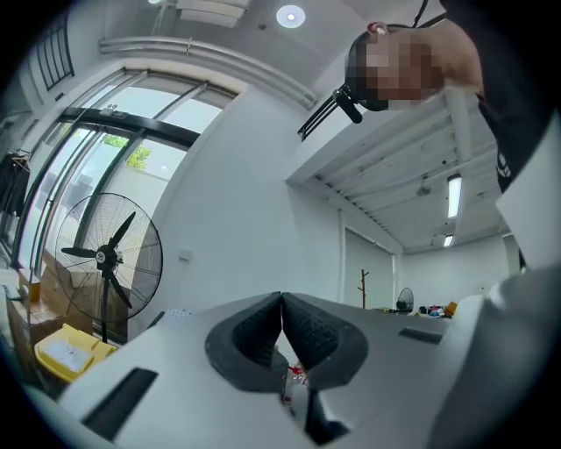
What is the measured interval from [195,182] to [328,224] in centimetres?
193.0

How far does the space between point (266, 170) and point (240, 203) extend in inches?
24.70

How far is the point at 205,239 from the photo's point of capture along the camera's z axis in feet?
3.735

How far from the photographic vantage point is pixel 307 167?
1.469 metres

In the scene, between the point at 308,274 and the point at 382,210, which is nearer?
the point at 308,274

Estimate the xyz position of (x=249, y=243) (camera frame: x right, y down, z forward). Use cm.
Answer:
(-32.3, 19.7, 135.1)

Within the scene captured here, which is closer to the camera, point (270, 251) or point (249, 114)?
point (270, 251)

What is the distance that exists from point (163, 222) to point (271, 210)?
1.142 metres

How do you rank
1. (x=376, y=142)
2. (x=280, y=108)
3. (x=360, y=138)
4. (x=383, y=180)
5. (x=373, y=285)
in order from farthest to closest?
(x=373, y=285) > (x=280, y=108) > (x=383, y=180) > (x=376, y=142) > (x=360, y=138)

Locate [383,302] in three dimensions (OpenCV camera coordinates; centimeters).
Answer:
(302.1, 227.9, 296.2)

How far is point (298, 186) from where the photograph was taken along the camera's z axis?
1.935 m

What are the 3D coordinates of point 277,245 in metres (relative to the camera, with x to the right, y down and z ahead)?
(-0.034, 0.239, 1.516)

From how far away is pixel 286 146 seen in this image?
80.44 inches

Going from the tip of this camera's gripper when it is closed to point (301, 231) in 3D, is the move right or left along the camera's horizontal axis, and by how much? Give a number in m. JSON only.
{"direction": "right", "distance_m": 0.282}

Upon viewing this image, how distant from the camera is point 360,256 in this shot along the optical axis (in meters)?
2.607

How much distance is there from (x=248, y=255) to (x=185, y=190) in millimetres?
919

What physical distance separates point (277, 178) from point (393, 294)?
5.305 meters

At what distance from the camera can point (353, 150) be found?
143.6 centimetres

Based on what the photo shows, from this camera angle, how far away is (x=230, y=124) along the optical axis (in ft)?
5.207

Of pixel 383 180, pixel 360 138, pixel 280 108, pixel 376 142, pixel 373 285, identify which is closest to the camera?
pixel 360 138

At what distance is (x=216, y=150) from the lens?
1396 millimetres

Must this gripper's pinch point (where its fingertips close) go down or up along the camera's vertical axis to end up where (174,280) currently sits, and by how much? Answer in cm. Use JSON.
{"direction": "down", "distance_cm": 42.8}

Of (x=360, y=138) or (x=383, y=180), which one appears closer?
(x=360, y=138)

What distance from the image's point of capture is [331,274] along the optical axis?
1877mm

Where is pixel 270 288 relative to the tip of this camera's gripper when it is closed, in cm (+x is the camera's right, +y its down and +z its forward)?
(-11.5, 64.4, 123.2)

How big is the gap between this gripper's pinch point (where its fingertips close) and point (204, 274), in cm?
124.1

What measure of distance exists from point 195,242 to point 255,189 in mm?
879
